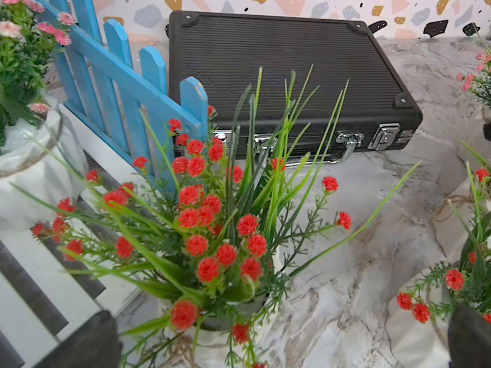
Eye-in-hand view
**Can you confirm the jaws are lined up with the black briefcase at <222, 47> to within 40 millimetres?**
no

